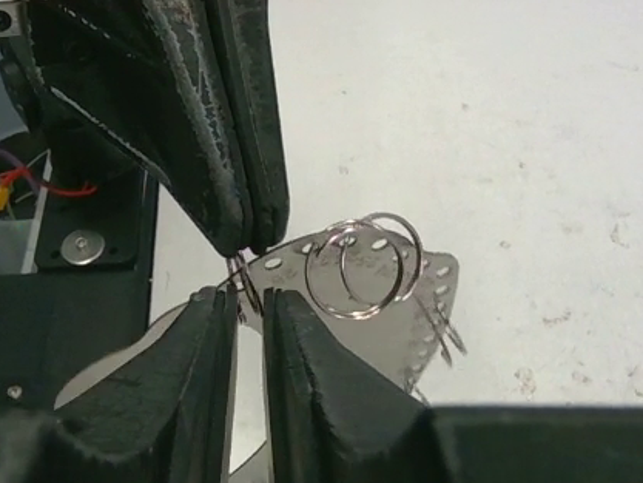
Prompt: Distance of the spot at pixel (517, 303) from the lens in cm? Number only.
Response: 44.0

Prompt: Distance of the spot at pixel (37, 36) from the lens in cm? Number only.
Response: 14.9

Prompt: Distance of the spot at pixel (366, 148) from the lens in cm? Number only.
Response: 52.0

Prompt: Distance of the spot at pixel (208, 31) from the lens in cm? Number only.
Response: 12.1

Prompt: Distance of the spot at pixel (611, 34) from the lens in cm? Number only.
Response: 60.7

Prompt: Distance of the spot at pixel (611, 449) from the lens in cm? Number only.
Response: 3.5

